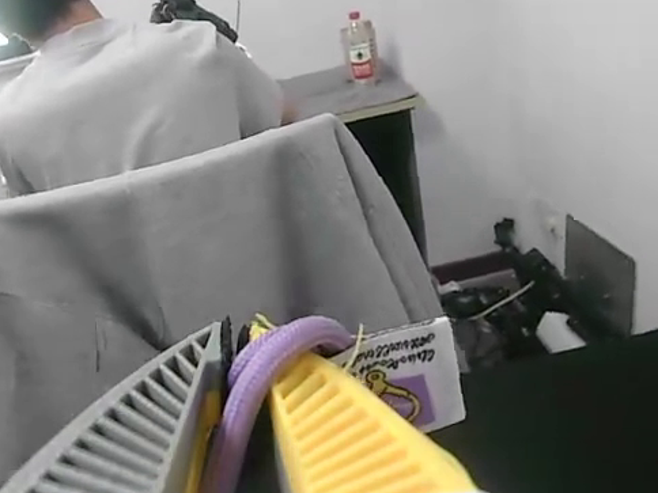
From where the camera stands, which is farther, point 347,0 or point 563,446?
point 347,0

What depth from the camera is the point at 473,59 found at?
1895mm

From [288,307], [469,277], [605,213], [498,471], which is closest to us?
[498,471]

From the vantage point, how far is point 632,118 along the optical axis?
131.5cm

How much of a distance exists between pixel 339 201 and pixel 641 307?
105.1 cm

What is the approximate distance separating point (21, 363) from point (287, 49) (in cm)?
157.0

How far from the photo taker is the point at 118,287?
0.711 m

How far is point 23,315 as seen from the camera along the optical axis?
69.1cm

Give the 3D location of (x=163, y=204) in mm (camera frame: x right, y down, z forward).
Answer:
(-184, -47, 674)

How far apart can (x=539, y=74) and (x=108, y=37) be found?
3.894 ft

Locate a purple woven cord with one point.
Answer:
[292, 348]

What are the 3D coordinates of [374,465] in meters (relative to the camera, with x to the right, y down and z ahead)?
(0.007, 0.032, 0.090)

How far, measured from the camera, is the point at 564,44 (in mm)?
1491

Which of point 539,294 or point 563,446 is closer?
point 563,446

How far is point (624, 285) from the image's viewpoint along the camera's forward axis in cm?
154.0

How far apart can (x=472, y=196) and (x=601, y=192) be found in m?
0.594

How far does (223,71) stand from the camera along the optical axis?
2.762ft

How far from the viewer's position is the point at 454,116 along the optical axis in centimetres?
197.6
